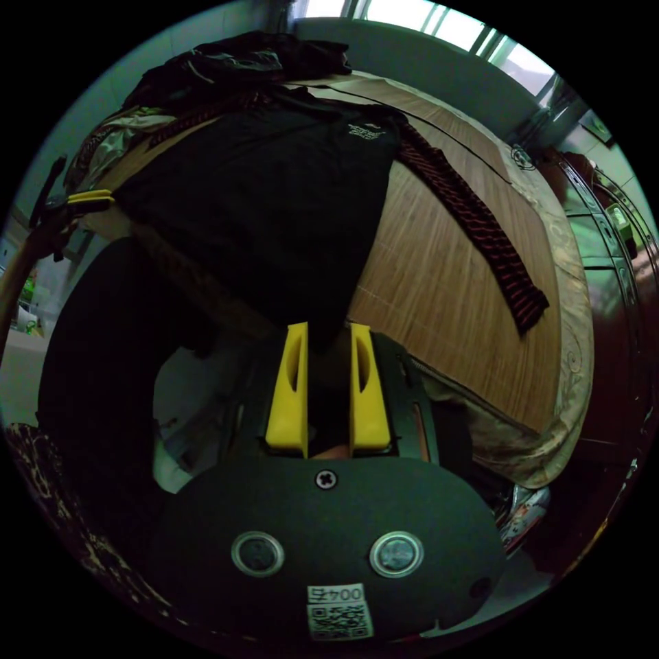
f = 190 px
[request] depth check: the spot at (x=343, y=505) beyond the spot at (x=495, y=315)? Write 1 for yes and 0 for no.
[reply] 0
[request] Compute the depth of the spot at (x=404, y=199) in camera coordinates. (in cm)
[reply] 27.0 cm.
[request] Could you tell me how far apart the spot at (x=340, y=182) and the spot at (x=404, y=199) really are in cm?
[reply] 11.4 cm.
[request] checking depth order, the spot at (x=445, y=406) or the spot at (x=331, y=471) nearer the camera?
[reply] The spot at (x=331, y=471).
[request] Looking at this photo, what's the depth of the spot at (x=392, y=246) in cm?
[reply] 24.4 cm.
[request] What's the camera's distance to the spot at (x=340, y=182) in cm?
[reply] 24.9 cm.
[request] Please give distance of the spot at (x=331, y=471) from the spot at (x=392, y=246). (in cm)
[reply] 26.8 cm.
